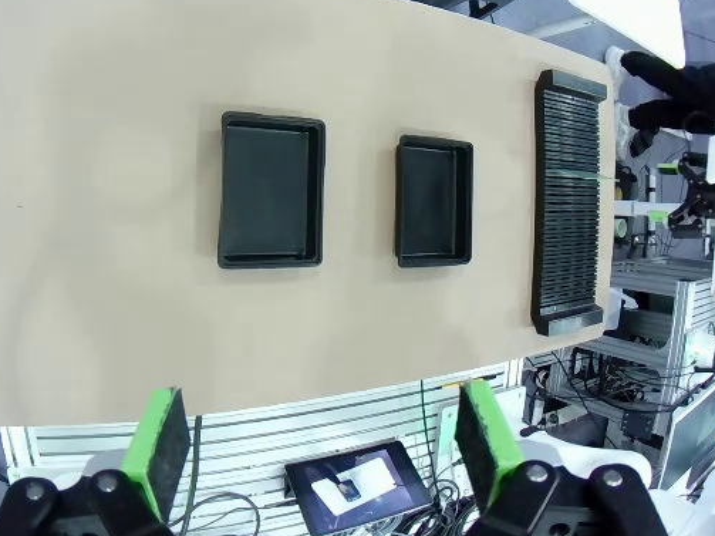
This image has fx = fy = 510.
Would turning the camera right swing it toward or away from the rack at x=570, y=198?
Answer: toward
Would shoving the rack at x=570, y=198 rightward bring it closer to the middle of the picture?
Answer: no
